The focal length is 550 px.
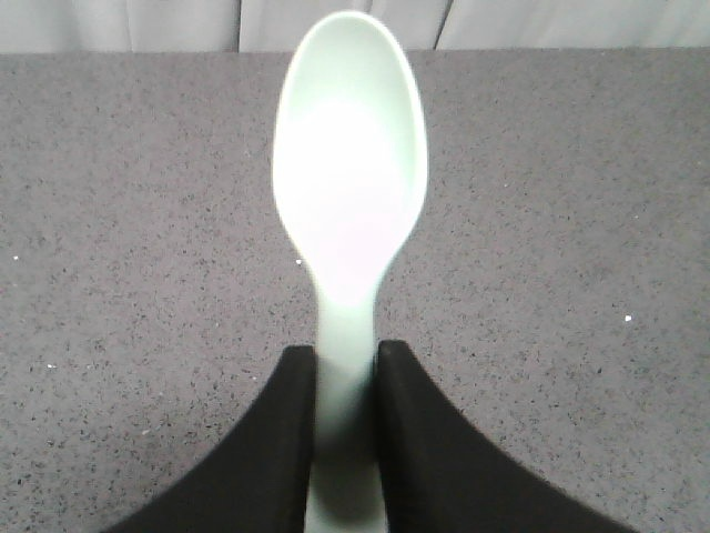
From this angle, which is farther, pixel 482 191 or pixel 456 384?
pixel 482 191

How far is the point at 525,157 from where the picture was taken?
58.0 centimetres

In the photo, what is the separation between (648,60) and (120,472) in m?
0.748

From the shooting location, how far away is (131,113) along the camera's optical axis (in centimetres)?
52.1

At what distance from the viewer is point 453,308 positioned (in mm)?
466

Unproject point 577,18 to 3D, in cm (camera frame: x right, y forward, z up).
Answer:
(28.7, 67.7, 27.4)

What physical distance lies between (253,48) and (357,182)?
507 mm

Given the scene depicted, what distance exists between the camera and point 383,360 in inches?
4.24

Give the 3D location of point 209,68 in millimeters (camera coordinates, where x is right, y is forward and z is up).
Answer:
(-137, 570, 180)

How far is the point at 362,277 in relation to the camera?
0.122 m

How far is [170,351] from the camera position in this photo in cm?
40.5

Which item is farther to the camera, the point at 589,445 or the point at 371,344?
the point at 589,445

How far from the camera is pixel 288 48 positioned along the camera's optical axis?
1.977 feet

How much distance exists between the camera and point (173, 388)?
0.391 meters

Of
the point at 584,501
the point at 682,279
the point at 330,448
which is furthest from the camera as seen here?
the point at 682,279

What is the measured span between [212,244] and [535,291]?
0.929ft

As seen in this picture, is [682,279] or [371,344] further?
[682,279]

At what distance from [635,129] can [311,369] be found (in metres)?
0.649

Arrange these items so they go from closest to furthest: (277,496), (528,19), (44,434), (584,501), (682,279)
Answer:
(277,496) < (44,434) < (584,501) < (682,279) < (528,19)

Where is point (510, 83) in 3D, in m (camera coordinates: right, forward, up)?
(0.195, 0.641, 0.185)

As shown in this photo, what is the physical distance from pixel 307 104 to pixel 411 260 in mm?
356

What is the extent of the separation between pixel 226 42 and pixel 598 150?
41.5 cm

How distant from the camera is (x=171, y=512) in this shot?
0.062 meters
